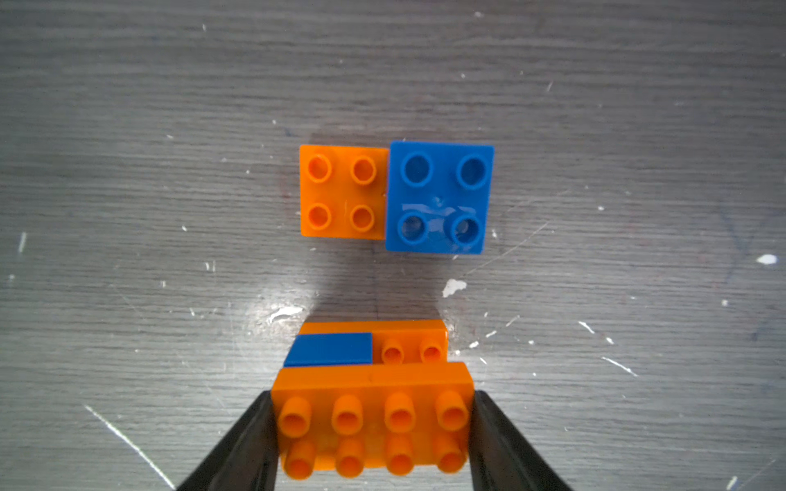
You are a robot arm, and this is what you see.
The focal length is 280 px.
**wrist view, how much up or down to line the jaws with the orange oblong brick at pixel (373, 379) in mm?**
up: 16 mm

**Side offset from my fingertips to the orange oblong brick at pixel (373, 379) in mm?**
left: 3 mm

